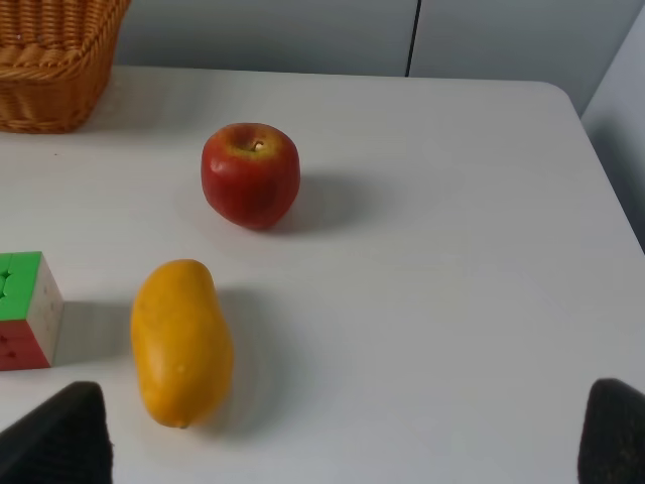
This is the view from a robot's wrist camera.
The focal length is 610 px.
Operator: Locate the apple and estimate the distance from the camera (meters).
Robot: (250,172), 0.449 m
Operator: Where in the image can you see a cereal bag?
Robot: Cereal bag not found
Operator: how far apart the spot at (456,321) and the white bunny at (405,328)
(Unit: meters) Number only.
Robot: Not in view
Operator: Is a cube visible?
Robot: Yes
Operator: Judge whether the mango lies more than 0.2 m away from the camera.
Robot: Yes
